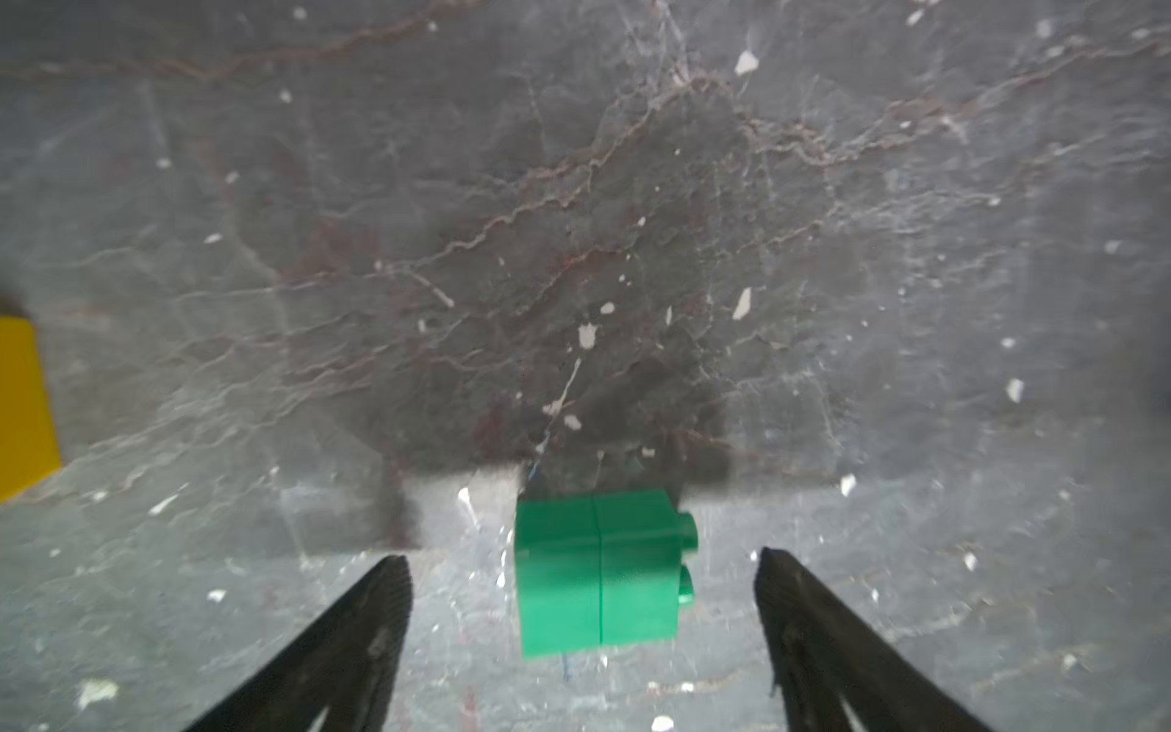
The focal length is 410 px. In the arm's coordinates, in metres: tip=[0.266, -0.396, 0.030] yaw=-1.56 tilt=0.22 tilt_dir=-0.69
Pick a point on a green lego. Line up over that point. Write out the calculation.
Green lego: pixel (604, 581)
Going straight down, the gripper lands at: (584, 581)
Gap right in the image ≈ 0.003 m
Gap up in the image ≈ 0.005 m
Image right, in the arm's axes = (cos(yaw), sin(yaw)) = (cos(-1.56), sin(-1.56)) = (0.011, -1.000)
Image up, in the arm's axes = (-sin(yaw), cos(yaw)) = (1.000, 0.011)
Move = gap right · image right + gap up · image up = 0.003 · (0.011, -1.000) + 0.005 · (1.000, 0.011) = (0.005, -0.003) m
Goal = tip + move = (0.266, -0.396) + (0.005, -0.003) = (0.271, -0.399) m
Distance to move = √(0.005² + (-0.003)²) = 0.006 m
Lined up before moving (within 0.02 m)? 0.006 < 0.02, so yes
